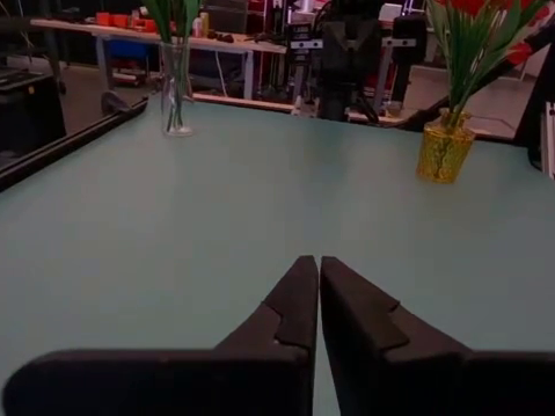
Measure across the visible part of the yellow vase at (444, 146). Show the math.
True size ≈ 6.4 cm
Endpoints: (423, 142), (468, 151)
Apparent size = sqrt((468 - 423)^2 + (151 - 142)^2) = 46 px
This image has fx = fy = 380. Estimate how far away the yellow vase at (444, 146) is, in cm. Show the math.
Depth = focal length * true size / apparent size = 380 * 6.4 / 46 = 52.9 cm
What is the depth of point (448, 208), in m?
0.49
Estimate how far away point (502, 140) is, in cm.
74.3
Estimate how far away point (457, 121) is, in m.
0.54
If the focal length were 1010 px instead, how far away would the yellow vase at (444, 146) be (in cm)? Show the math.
Depth = focal length * true size / apparent size = 1010 * 6.4 / 46 = 140.5 cm
